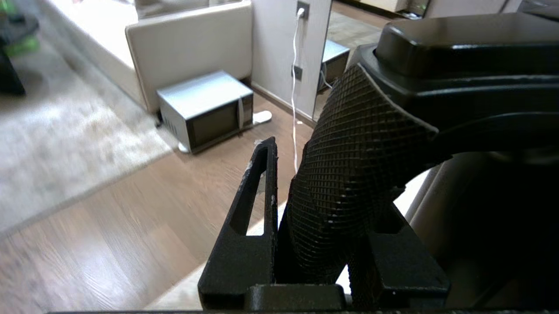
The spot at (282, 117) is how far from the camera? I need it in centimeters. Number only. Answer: 209.7
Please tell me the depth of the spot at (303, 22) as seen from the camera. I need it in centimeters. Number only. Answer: 165.7
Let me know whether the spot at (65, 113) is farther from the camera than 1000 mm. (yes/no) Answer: yes
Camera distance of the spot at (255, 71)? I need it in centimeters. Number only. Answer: 217.5
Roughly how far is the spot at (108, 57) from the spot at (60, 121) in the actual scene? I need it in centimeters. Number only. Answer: 55.8
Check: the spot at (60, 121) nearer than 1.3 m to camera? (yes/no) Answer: no
